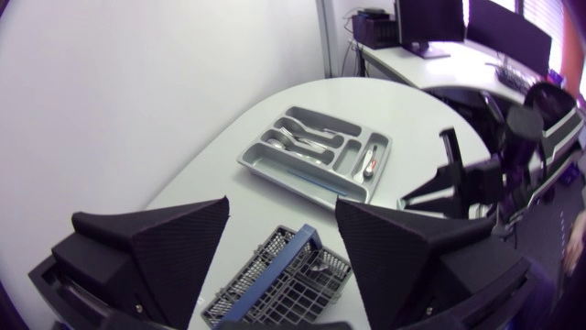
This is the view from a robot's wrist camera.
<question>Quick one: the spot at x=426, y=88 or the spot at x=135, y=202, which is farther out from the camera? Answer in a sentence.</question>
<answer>Comparing how far the spot at x=135, y=202 and the spot at x=426, y=88 are from the camera, the farther is the spot at x=426, y=88.</answer>
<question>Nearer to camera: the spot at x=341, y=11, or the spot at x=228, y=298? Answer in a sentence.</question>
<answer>Between the spot at x=341, y=11 and the spot at x=228, y=298, the one closer to the camera is the spot at x=228, y=298.</answer>
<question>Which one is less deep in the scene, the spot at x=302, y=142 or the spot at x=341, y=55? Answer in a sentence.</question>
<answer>In this photo, of the spot at x=302, y=142 and the spot at x=341, y=55, the one closer to the camera is the spot at x=302, y=142.</answer>
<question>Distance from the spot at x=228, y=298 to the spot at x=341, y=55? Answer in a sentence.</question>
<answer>The direct distance between the spot at x=341, y=55 and the spot at x=228, y=298 works out to 56.2 inches.</answer>
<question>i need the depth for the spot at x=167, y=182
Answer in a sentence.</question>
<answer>Looking through the camera, the spot at x=167, y=182 is about 24.7 inches away.</answer>
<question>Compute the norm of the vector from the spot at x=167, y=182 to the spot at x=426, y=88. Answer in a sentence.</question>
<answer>The actual distance between the spot at x=167, y=182 and the spot at x=426, y=88 is close to 44.6 inches.</answer>
